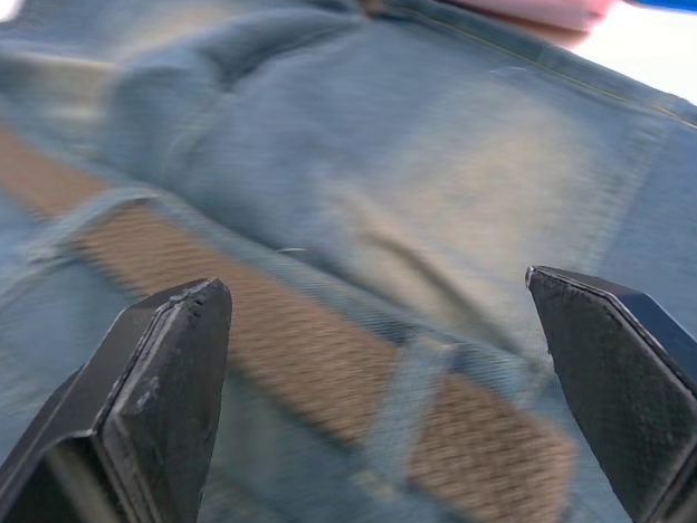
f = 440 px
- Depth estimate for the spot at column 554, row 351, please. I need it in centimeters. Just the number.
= 9.6
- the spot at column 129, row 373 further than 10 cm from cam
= No
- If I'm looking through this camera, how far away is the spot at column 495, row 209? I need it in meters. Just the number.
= 0.190
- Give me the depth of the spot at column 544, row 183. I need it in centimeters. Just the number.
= 19.9
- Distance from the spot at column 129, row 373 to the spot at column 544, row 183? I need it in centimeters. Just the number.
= 19.0
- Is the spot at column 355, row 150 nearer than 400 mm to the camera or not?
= Yes
